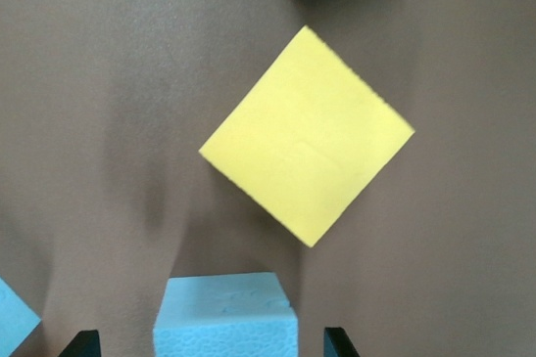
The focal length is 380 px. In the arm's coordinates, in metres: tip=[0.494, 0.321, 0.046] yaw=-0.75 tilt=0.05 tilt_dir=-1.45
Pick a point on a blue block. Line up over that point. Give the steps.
Blue block: pixel (227, 352)
Where the gripper would land: (212, 334)
Offset right in the image: about 0.006 m
Offset up in the image: about -0.002 m
Image right, in the arm's axes = (cos(yaw), sin(yaw)) = (cos(-0.75), sin(-0.75)) = (0.732, -0.682)
Image up, in the arm's axes = (-sin(yaw), cos(yaw)) = (0.682, 0.732)
Move = offset right * image right + offset up * image up = 0.006 * (0.732, -0.682) + (-0.002) * (0.682, 0.732) = (0.003, -0.006) m
Target = tip + move = (0.494, 0.321) + (0.003, -0.006) = (0.497, 0.315) m
Distance to move = sqrt(0.003^2 + (-0.006)^2) = 0.007 m
Lined up to begin with (within 0.02 m)? 0.007 < 0.02, so yes
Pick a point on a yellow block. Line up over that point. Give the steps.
Yellow block: pixel (308, 149)
Where the gripper would land: (212, 334)
Offset right in the image: about 0.039 m
Offset up in the image: about 0.079 m
Image right, in the arm's axes = (cos(yaw), sin(yaw)) = (cos(-0.75), sin(-0.75)) = (0.732, -0.682)
Image up, in the arm's axes = (-sin(yaw), cos(yaw)) = (0.682, 0.732)
Move = offset right * image right + offset up * image up = 0.039 * (0.732, -0.682) + 0.079 * (0.682, 0.732) = (0.082, 0.031) m
Target = tip + move = (0.494, 0.321) + (0.082, 0.031) = (0.576, 0.352) m
Distance to move = sqrt(0.082^2 + 0.031^2) = 0.088 m
Lined up to begin with (within 0.02 m)? 0.088 >= 0.02, so no
